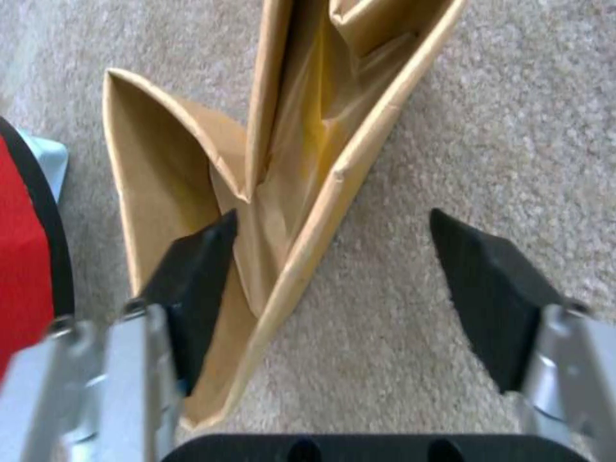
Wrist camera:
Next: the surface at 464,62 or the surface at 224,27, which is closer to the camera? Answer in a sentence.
Of the surface at 224,27 and the surface at 464,62, the one nearer the lens is the surface at 464,62.
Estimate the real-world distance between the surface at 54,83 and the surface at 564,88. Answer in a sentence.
From the surface at 54,83 to the surface at 564,88 it is 423mm.
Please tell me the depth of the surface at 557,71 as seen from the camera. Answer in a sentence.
Looking through the camera, the surface at 557,71 is about 121mm away.
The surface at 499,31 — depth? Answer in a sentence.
The distance between the lens and the surface at 499,31 is 132mm.
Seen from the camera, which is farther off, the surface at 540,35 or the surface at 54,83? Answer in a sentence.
In terms of distance to the camera, between the surface at 540,35 and the surface at 54,83 the larger belongs to the surface at 54,83.
